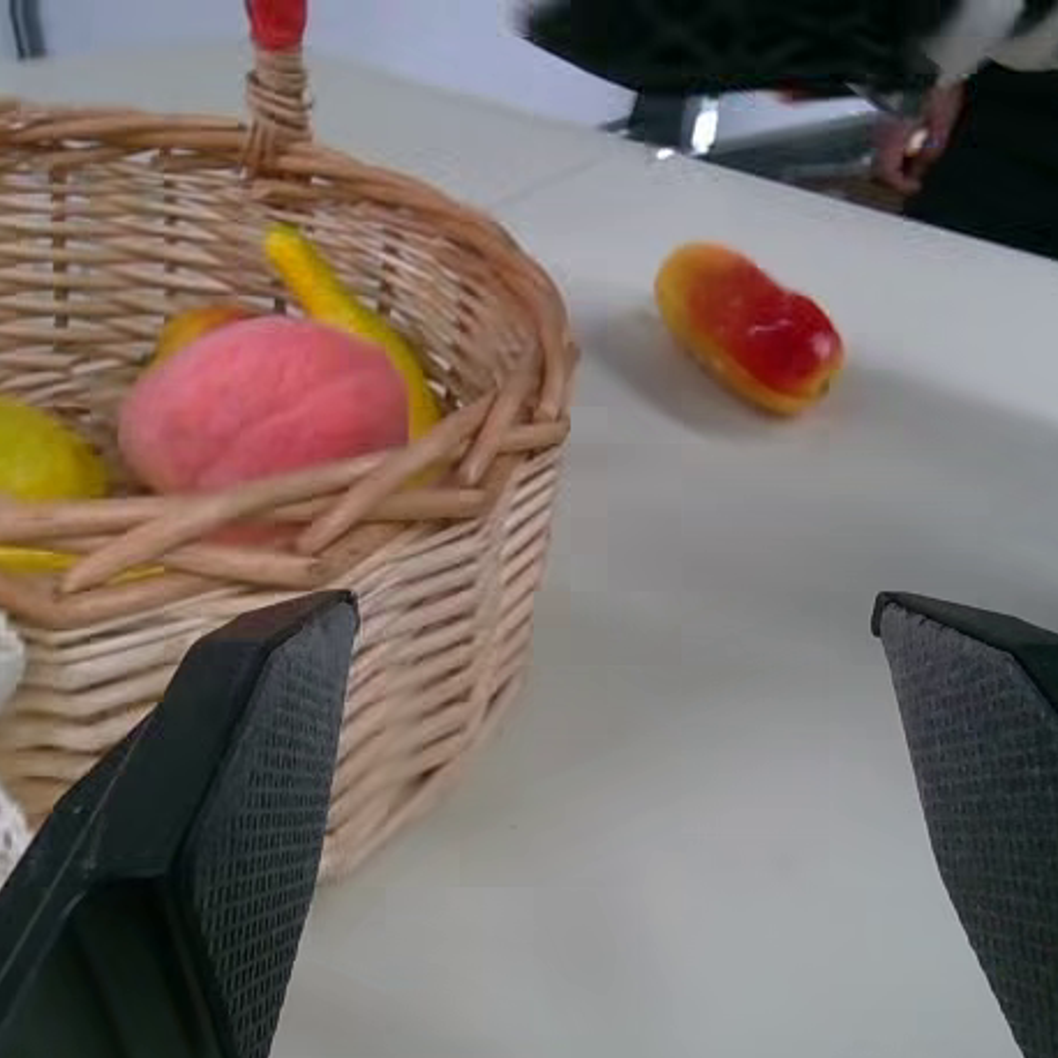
Prompt: Could a parallel gripper set to 7 centimeters close around the red-yellow mango? Reply YES or NO.
Response: YES.

